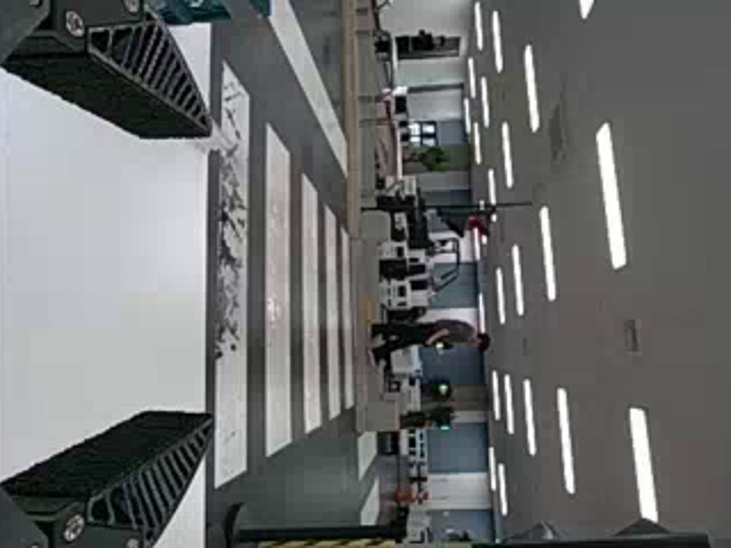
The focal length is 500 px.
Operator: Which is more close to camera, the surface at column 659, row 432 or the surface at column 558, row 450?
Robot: The surface at column 659, row 432.
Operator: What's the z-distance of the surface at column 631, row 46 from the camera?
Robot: Around 12.1 feet.
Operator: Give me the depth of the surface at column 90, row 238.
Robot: Around 1.7 feet.
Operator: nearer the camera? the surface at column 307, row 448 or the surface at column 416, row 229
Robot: The surface at column 307, row 448.
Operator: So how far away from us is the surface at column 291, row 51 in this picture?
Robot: Around 13.9 feet.
